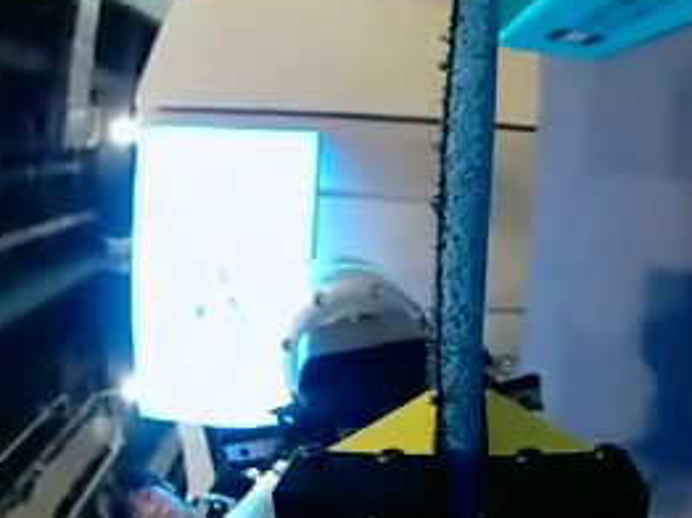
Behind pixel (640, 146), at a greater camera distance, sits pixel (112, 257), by 5520mm.
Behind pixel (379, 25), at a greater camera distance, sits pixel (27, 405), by 2899mm.
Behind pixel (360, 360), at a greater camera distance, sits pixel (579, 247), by 429mm.
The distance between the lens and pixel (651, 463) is 469mm.
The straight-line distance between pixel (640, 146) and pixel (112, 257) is 6289mm.
